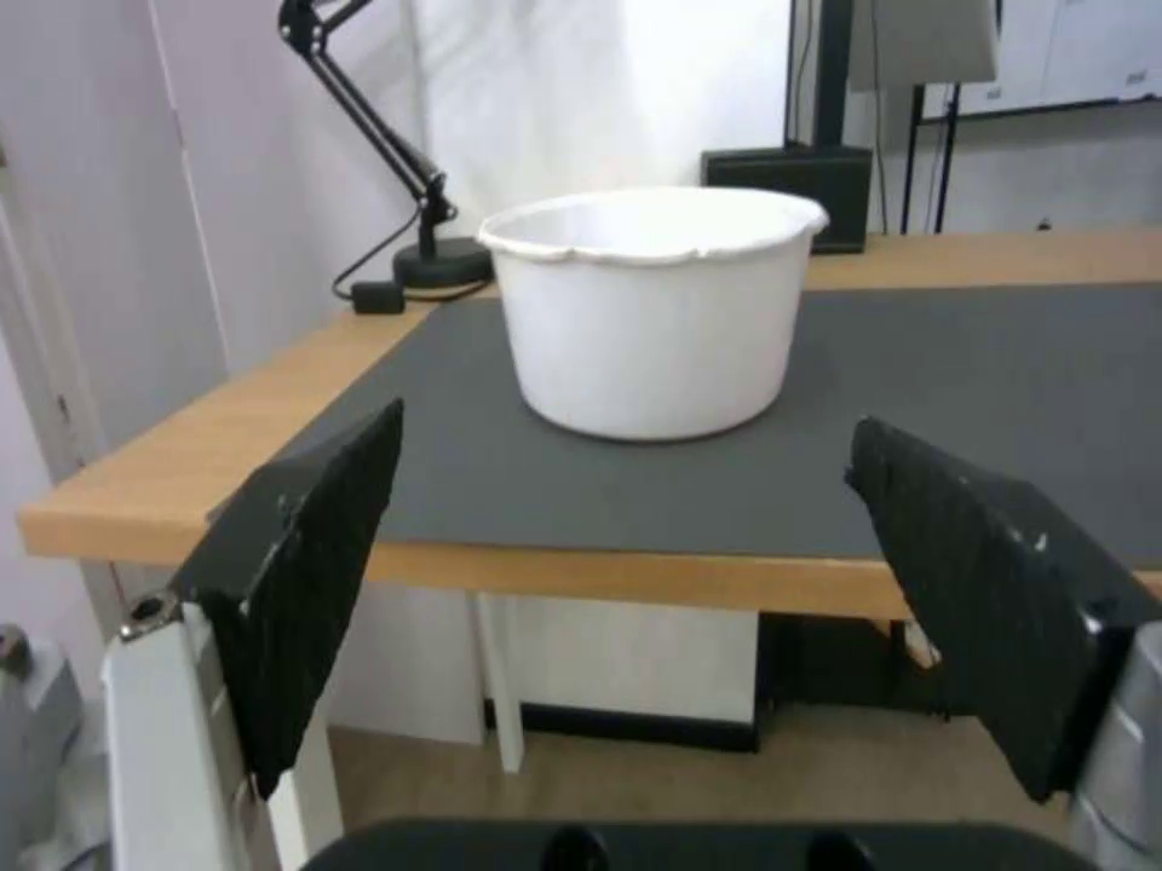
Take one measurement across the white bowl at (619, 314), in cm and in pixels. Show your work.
Physical size ≈ 18.8 cm
Edge pixels: (506, 318), (796, 309)
Size in pixels = √((796 − 506)² + (318 − 309)²) = 290 px
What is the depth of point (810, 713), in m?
1.23
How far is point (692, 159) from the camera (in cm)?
86.7
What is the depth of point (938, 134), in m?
2.64
